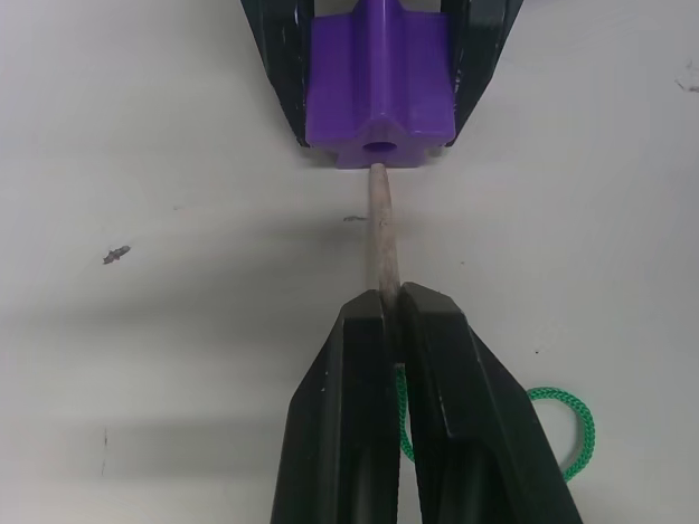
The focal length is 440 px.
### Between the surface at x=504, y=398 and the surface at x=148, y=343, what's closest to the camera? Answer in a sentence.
Between the surface at x=504, y=398 and the surface at x=148, y=343, the one closer to the camera is the surface at x=504, y=398.

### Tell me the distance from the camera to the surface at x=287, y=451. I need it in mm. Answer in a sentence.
The camera is separated from the surface at x=287, y=451 by 62 mm.

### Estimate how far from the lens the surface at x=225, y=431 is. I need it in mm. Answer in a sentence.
The scene depth at the surface at x=225, y=431 is 106 mm.

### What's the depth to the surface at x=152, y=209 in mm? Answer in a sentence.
As far as I can tell, the surface at x=152, y=209 is 118 mm from the camera.

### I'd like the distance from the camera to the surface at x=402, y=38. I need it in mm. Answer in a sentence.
The distance from the camera to the surface at x=402, y=38 is 97 mm.

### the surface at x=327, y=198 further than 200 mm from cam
No

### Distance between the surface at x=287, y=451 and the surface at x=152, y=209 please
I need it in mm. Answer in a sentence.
The segment joining the surface at x=287, y=451 and the surface at x=152, y=209 has a length of 83 mm.

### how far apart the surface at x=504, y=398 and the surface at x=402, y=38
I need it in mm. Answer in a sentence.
A string stretched from the surface at x=504, y=398 to the surface at x=402, y=38 would measure 77 mm.

